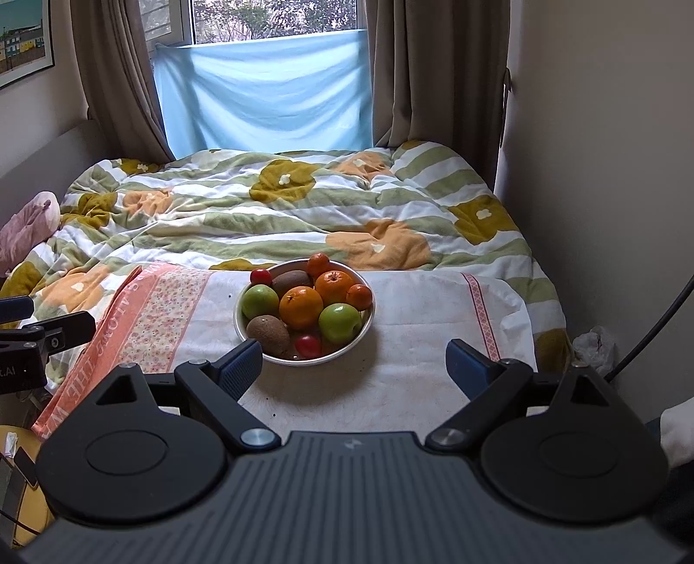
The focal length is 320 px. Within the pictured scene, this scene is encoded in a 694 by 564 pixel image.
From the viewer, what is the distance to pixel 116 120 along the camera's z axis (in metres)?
1.24

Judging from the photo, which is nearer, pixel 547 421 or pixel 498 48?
pixel 547 421

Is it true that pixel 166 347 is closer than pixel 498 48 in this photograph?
Yes

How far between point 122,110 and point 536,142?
6.282ft

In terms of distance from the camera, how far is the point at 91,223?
923 millimetres

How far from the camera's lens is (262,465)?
0.158 ft

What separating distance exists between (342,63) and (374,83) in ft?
0.87

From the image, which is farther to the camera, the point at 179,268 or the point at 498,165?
the point at 498,165

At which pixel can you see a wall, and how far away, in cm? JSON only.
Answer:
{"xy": [607, 173], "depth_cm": 65.7}

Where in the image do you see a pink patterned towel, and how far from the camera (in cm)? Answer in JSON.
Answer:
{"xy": [143, 321], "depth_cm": 45.3}

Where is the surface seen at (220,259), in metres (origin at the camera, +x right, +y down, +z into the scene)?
(-0.371, -0.019, 0.869)

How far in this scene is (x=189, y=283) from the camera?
522 mm

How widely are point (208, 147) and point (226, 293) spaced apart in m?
1.38

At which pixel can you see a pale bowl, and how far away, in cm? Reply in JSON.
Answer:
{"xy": [367, 324], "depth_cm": 40.9}

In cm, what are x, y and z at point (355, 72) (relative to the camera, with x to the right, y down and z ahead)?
(2.4, -92.6, 134.7)

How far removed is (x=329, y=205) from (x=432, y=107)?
0.64m

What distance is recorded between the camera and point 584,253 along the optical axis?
800mm

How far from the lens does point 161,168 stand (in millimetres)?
1423

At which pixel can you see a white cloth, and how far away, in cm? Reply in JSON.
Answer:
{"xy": [412, 382], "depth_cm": 38.0}

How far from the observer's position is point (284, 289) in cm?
45.8

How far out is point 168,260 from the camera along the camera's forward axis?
87.5cm
